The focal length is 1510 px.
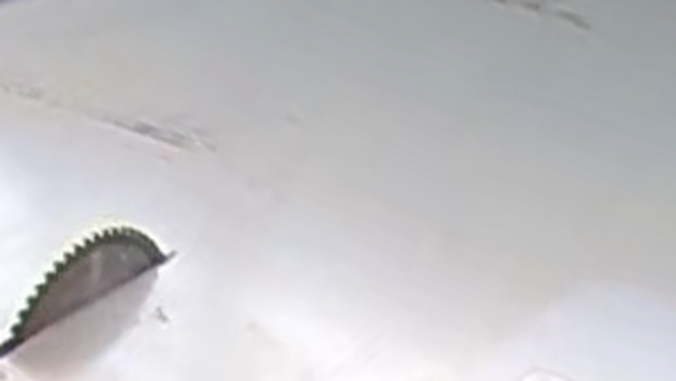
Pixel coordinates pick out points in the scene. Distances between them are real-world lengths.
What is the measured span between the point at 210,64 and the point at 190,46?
29 mm

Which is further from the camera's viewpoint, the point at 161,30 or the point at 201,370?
the point at 161,30

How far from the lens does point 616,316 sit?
1.185 metres

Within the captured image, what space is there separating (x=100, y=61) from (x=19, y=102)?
28.5 centimetres

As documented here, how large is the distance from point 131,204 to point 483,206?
0.312 metres

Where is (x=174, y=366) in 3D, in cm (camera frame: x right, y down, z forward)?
(-9.2, 9.9, 84.4)

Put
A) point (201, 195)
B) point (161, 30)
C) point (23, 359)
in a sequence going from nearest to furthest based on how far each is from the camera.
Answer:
point (23, 359)
point (201, 195)
point (161, 30)

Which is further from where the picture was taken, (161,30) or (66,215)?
(161,30)

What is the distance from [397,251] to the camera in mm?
1282

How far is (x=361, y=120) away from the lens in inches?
54.10

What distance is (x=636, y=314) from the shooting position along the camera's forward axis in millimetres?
1194

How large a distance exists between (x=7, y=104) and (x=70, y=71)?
0.302m

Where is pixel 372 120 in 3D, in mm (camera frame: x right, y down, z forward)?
(31, -63, 1375)

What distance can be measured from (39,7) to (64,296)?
26.03 inches

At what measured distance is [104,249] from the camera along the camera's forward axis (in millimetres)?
906

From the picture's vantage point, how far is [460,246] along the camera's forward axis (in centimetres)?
128.0

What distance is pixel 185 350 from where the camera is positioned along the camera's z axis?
872 millimetres

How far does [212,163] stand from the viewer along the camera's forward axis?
45.68 inches

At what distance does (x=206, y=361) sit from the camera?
33.65 inches

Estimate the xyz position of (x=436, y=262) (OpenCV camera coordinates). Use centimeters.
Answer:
(8.1, 6.0, 127.2)

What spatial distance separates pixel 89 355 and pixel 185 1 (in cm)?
72.1

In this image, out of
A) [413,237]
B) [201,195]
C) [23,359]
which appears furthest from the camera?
[413,237]
